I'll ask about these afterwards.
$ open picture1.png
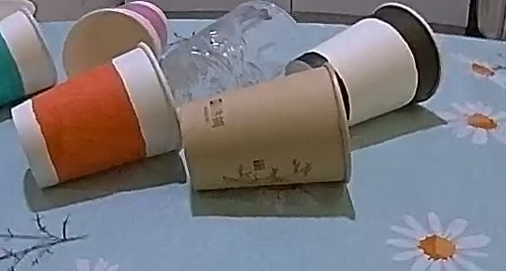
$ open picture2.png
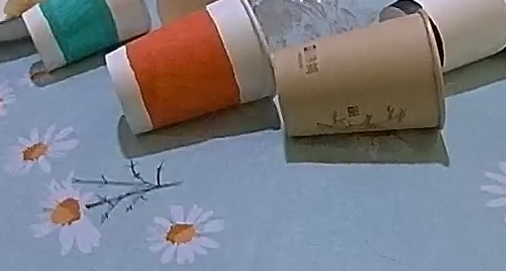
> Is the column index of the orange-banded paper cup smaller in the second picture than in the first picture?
no
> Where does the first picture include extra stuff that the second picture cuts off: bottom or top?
top
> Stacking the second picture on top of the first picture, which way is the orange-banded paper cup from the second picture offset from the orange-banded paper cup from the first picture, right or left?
right
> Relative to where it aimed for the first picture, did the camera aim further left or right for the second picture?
left
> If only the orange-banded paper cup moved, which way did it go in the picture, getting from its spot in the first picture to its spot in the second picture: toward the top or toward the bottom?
toward the top
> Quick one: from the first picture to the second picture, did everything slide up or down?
up
